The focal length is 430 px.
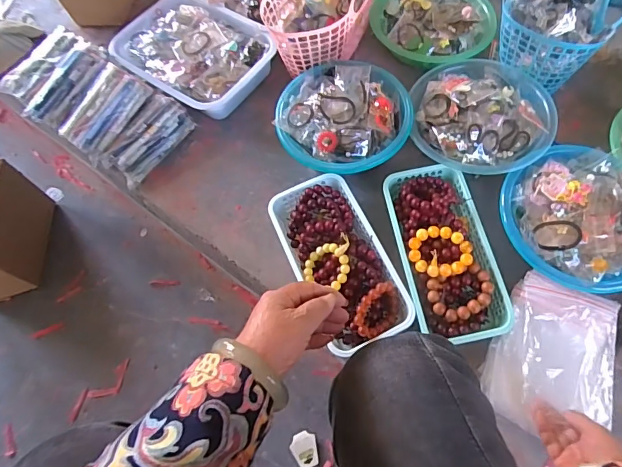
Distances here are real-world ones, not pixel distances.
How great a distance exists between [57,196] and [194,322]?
0.438 m

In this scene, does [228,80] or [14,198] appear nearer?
[228,80]

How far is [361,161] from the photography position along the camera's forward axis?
680 mm

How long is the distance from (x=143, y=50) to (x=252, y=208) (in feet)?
1.243

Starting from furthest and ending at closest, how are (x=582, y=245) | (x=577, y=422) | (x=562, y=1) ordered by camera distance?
(x=562, y=1), (x=582, y=245), (x=577, y=422)

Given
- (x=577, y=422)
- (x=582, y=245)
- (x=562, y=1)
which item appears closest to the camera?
(x=577, y=422)

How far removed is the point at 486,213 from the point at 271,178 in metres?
0.371

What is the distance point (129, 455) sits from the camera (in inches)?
12.58

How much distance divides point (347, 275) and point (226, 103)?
0.384m

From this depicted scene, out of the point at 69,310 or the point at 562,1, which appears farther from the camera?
the point at 69,310

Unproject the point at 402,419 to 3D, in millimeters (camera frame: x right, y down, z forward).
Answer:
(75, 147, 362)

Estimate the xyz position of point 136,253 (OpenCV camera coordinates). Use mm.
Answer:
(-348, 35, 925)

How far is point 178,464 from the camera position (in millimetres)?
312

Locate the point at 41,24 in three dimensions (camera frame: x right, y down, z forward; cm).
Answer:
(-57.9, -45.6, 95.2)

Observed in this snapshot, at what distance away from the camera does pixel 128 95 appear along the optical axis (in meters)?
0.747

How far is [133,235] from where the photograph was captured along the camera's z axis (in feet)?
3.121

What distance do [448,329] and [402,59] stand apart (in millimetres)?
506

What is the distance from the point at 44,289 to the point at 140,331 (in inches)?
8.81

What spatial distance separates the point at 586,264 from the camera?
1.865 ft

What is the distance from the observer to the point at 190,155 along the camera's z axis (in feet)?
2.599

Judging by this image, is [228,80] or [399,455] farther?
[228,80]

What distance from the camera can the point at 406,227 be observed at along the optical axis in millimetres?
654

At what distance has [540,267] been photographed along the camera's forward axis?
58.3 cm
